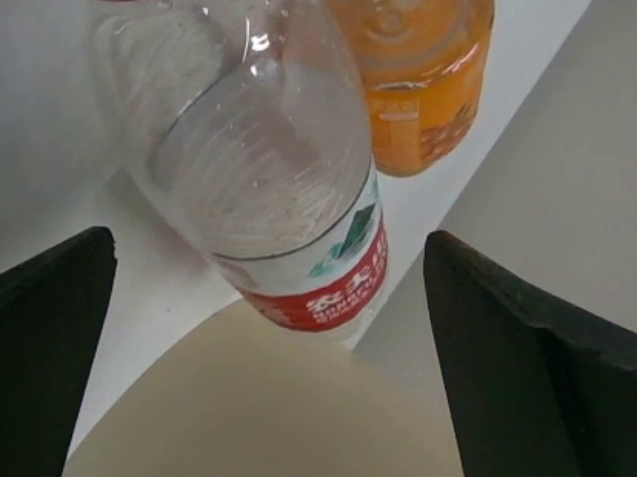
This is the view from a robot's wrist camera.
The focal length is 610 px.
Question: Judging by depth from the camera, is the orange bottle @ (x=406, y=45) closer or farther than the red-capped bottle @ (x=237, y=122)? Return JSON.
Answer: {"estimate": "farther"}

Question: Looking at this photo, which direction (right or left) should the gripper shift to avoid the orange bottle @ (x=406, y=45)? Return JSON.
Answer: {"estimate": "left"}

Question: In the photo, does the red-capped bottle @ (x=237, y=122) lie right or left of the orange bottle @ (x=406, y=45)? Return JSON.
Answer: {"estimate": "left"}

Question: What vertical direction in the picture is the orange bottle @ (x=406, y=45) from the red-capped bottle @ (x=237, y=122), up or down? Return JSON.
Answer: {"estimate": "up"}

